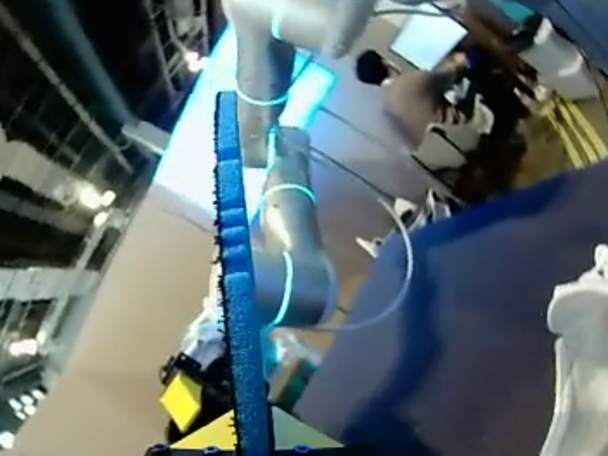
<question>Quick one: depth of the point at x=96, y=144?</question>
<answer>~586.4 cm.</answer>
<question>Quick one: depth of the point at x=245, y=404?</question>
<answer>~7.4 cm.</answer>
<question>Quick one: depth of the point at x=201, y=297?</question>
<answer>~233.4 cm.</answer>
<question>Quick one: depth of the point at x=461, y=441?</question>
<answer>~37.1 cm.</answer>
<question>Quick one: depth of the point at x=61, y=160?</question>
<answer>~519.6 cm.</answer>
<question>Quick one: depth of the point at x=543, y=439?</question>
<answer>~26.6 cm.</answer>
